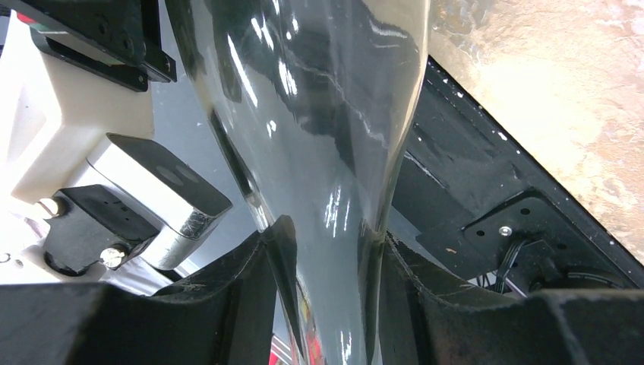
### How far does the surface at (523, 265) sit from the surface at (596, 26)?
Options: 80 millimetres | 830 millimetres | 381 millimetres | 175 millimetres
175 millimetres

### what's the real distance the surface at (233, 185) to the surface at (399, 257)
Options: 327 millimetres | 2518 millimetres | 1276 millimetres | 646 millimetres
327 millimetres

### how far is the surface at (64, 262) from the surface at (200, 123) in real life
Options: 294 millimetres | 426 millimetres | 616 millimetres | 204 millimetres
294 millimetres

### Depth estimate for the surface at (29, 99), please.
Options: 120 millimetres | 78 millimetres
78 millimetres

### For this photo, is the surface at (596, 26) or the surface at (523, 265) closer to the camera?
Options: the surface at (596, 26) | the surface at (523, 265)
the surface at (596, 26)

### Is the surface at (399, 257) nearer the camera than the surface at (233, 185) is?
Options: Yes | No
Yes

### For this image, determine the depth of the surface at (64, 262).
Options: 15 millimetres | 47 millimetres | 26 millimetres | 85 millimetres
85 millimetres

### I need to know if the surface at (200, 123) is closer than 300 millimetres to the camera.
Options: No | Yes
No

